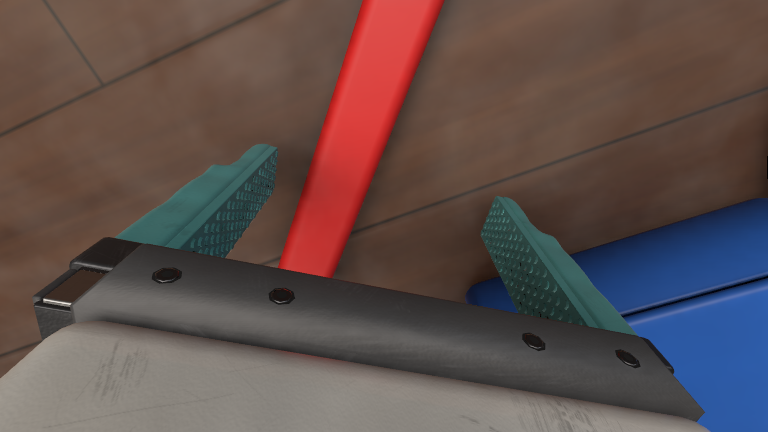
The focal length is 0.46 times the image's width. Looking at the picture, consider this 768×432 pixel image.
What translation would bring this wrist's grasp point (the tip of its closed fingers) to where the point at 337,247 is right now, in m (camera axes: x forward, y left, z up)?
(0.018, 0.027, -0.029)

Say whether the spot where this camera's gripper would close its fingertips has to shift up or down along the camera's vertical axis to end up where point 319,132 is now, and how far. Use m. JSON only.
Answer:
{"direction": "up", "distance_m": 0.032}

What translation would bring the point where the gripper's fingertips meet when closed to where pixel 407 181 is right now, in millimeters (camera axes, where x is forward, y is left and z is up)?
(15, -13, 7)

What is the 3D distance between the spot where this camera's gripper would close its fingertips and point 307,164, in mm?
46

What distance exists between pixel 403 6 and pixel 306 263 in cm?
13.8

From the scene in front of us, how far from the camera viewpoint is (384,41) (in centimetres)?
15.7

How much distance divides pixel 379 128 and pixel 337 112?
0.069 ft

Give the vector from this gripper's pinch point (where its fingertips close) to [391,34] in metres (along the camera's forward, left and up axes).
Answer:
(-0.030, -0.003, 0.067)

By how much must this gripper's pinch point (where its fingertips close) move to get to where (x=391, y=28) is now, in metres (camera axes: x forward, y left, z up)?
(-0.031, -0.003, 0.069)

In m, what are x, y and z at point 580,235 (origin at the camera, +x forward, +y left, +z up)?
(0.215, -0.117, -0.012)

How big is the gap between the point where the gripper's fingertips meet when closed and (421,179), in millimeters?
26

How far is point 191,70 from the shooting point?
6.89 inches

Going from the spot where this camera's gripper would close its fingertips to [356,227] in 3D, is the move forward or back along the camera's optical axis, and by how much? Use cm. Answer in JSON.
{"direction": "forward", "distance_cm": 2.8}

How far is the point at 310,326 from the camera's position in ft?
0.205

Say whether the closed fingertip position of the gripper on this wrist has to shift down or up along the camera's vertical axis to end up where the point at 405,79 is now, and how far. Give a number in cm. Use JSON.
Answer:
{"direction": "up", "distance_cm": 5.0}

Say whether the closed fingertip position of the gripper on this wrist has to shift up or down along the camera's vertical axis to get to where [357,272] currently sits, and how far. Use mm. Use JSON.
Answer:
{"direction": "down", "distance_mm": 47}

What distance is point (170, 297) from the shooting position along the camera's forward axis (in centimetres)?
6.1

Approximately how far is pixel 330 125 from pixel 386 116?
27 millimetres

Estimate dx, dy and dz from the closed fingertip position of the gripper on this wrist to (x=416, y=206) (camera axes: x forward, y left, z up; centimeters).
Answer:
(2.2, -1.8, -0.6)

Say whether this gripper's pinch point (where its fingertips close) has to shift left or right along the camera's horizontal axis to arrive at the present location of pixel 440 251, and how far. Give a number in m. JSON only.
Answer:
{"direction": "right", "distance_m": 0.034}
